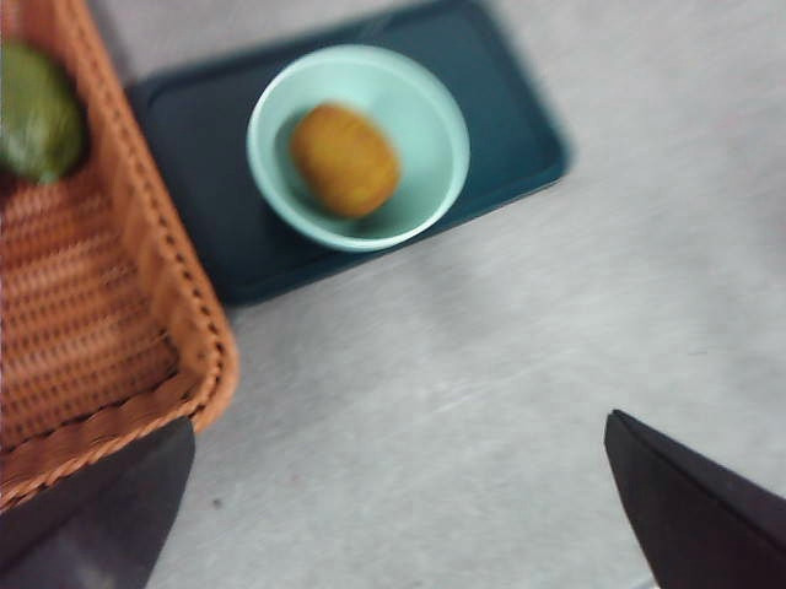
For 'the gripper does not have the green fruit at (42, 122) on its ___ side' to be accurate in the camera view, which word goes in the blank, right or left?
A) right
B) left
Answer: A
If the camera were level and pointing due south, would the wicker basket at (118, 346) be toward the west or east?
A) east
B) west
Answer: A
